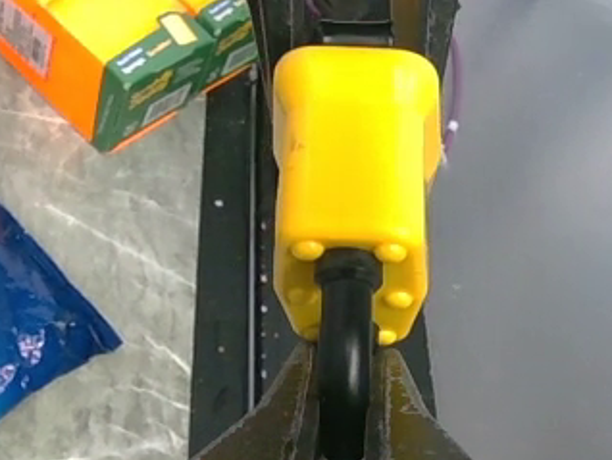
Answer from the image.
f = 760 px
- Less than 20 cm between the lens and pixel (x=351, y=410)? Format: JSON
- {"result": true}
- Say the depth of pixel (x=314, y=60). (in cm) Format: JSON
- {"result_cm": 12.1}
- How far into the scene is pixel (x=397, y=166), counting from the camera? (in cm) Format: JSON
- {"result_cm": 11.4}
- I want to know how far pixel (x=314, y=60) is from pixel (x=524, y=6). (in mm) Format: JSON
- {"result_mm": 688}
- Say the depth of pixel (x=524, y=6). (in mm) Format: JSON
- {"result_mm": 744}
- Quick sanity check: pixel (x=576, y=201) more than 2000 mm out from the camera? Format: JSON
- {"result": false}
